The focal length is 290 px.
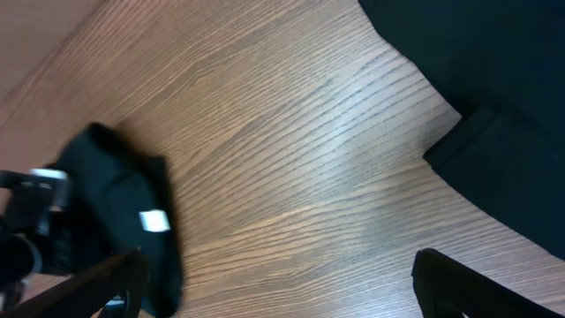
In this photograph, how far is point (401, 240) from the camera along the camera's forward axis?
0.310 metres

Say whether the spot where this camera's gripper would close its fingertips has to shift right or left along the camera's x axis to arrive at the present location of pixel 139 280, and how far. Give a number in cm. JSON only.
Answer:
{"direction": "left", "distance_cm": 4.4}

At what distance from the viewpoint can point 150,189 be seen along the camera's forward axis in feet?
1.271

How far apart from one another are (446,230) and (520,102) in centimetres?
13.6

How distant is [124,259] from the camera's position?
3.24 inches

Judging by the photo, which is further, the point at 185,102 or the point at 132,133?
the point at 132,133

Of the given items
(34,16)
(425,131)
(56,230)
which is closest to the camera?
(425,131)

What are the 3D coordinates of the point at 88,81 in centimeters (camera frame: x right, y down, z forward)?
(-29.5, -11.7, 43.8)

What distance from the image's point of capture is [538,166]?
24.1 centimetres

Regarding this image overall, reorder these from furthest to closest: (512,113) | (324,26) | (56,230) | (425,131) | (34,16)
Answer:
(34,16)
(56,230)
(324,26)
(425,131)
(512,113)

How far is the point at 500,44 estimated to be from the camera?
0.249 m

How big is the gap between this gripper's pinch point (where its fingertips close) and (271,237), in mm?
277

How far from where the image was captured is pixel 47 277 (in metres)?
0.531

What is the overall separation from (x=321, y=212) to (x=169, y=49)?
11.47 inches

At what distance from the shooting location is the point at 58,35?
43.1 centimetres

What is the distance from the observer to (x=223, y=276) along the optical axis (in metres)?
0.395

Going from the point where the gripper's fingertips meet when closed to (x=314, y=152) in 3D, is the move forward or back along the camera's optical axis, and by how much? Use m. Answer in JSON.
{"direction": "forward", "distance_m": 0.236}

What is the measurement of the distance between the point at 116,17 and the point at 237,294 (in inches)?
16.77

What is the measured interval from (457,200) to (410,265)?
8.7 cm

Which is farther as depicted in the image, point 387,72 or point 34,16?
point 34,16

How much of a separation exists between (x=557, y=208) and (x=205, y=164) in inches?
14.52

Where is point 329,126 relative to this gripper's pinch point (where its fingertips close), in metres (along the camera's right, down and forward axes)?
(0.056, -0.069, 0.227)

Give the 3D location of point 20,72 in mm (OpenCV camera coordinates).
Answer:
(-431, -141, 472)

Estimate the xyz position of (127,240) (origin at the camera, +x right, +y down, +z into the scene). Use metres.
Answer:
(-0.213, 0.116, 0.398)

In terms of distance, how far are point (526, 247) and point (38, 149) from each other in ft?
2.315

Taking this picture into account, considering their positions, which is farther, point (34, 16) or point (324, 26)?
point (34, 16)

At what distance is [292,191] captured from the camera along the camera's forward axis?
1.134 feet
